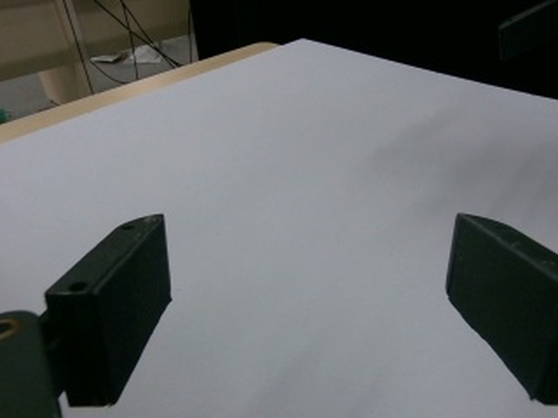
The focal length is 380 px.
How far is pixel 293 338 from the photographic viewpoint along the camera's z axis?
218mm

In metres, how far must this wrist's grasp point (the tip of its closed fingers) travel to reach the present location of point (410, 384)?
0.134

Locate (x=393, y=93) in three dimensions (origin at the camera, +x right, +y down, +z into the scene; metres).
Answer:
(0.147, -0.149, 0.486)

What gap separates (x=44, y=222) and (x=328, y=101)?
33.1cm

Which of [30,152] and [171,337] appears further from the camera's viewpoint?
[30,152]

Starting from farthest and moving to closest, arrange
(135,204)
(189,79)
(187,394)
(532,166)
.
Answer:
(189,79), (532,166), (135,204), (187,394)

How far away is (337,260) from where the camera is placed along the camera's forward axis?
265mm

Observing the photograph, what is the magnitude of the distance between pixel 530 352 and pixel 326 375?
0.474 feet

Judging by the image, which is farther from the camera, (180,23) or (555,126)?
(180,23)

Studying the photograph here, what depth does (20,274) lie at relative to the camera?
0.829ft

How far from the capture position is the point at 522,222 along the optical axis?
296 mm

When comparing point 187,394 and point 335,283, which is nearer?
point 187,394

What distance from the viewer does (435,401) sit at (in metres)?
0.191

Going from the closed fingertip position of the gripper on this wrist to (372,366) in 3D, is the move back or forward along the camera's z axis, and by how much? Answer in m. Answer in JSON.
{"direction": "forward", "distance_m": 0.092}

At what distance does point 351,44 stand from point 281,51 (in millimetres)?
525

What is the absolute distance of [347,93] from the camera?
1.598 ft

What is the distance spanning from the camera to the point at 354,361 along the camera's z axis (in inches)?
8.16

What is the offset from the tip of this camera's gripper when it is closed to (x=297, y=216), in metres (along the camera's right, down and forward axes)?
(0.005, -0.001, 0.187)

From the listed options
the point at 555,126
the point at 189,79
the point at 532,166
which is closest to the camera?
the point at 532,166

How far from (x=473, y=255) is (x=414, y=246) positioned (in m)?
0.192

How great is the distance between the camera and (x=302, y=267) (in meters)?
0.260

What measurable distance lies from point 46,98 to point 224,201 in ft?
7.050

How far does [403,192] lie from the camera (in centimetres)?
32.5

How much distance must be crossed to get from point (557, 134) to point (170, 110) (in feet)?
1.408

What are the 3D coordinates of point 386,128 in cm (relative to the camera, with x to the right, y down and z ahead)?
(11.8, -8.9, 41.5)

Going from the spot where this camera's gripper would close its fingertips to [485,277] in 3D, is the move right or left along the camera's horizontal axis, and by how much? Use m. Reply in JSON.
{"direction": "right", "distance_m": 0.038}

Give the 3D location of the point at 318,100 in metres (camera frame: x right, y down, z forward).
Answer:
(0.049, -0.136, 0.472)
